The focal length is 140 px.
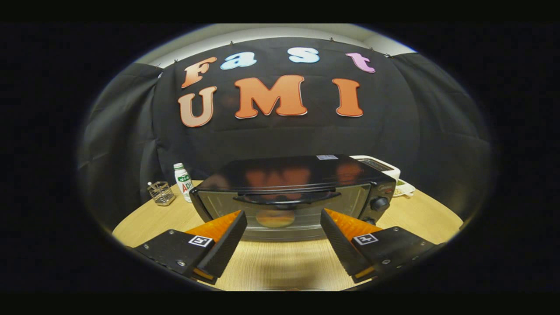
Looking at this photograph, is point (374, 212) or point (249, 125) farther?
point (249, 125)

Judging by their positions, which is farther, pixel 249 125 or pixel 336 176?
pixel 249 125

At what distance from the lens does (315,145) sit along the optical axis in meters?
0.74

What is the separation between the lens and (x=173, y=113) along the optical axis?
69.6 centimetres

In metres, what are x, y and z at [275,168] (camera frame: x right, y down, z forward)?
(-0.016, 0.013, 0.315)

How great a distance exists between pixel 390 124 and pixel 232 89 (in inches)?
37.20

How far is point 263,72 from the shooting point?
0.60 meters

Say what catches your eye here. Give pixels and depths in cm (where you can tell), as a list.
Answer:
- toaster oven (291,197): 19.7 cm
- wire holder (161,193)
- wooden worktop (280,262): 22.5 cm
- white appliance (385,168): 36.4 cm
- small white bottle (183,181): 43.5 cm

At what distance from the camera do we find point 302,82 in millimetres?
614

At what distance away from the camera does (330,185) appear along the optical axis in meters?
0.21

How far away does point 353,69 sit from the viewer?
0.56 metres

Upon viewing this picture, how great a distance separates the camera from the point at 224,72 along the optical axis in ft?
1.97

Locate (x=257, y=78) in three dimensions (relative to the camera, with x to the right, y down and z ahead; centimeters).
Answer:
(-13.3, -51.0, 61.4)

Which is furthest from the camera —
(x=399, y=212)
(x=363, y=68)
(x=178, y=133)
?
(x=178, y=133)

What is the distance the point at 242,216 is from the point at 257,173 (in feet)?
0.51

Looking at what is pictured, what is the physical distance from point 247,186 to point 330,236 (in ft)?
0.51

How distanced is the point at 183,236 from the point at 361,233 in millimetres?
133

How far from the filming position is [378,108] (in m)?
0.63
